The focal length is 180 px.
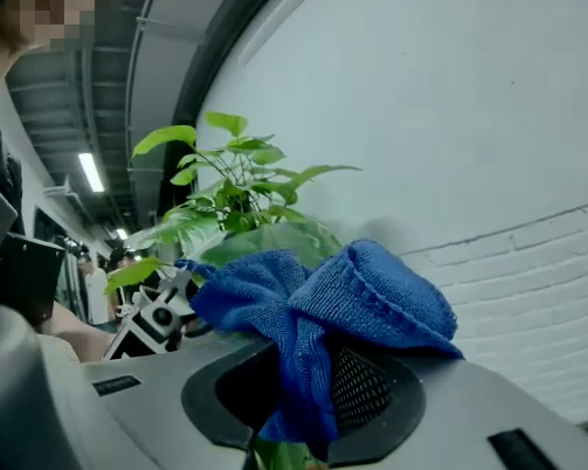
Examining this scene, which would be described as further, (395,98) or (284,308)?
(395,98)

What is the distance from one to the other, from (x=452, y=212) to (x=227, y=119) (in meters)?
0.647

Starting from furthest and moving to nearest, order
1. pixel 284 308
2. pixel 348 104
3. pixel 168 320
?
pixel 348 104, pixel 168 320, pixel 284 308

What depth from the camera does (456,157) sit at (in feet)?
1.168

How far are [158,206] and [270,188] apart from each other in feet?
14.629

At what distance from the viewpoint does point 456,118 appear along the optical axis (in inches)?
13.11

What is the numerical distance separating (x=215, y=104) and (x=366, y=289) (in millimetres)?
2340

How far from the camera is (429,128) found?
396mm

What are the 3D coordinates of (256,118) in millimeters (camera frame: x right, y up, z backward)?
(-259, 773, -1061)

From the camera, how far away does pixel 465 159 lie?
338mm

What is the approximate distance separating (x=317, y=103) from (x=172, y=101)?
202.6 cm

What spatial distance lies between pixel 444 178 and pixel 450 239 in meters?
0.176

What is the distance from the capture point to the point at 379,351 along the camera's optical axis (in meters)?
0.066

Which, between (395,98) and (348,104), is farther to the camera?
(348,104)

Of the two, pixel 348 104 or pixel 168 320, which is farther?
pixel 348 104

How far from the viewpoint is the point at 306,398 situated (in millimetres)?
72

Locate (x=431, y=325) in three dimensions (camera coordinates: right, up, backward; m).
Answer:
(0.062, -0.042, -0.061)

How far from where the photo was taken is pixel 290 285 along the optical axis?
0.327 ft

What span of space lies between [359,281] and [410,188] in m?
0.535

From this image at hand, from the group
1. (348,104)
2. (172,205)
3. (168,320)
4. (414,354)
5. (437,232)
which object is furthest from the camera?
(172,205)

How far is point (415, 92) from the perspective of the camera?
15.81 inches

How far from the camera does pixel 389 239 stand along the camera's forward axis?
53.3 centimetres

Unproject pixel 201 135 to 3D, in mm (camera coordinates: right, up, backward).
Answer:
(-1230, 1311, -2053)
